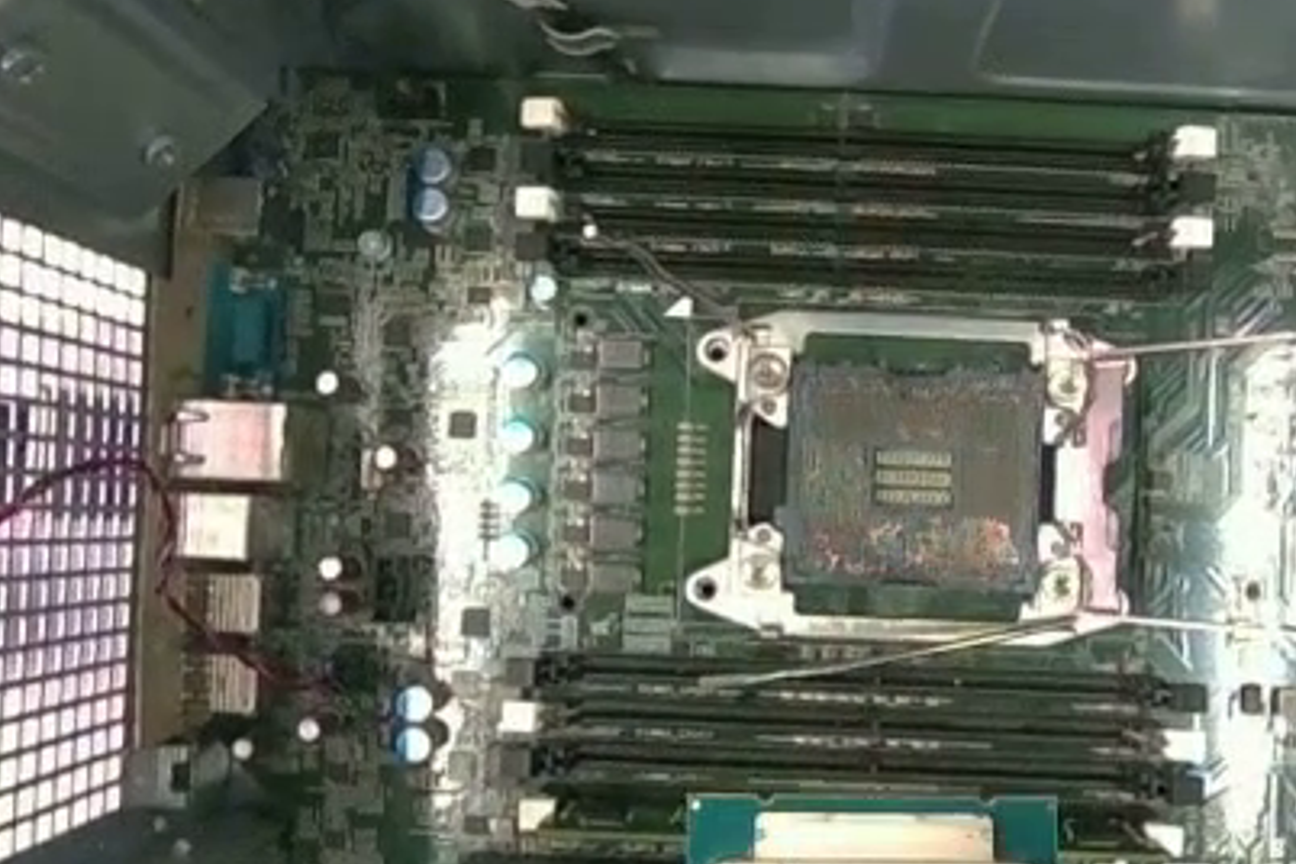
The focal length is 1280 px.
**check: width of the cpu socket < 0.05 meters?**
No

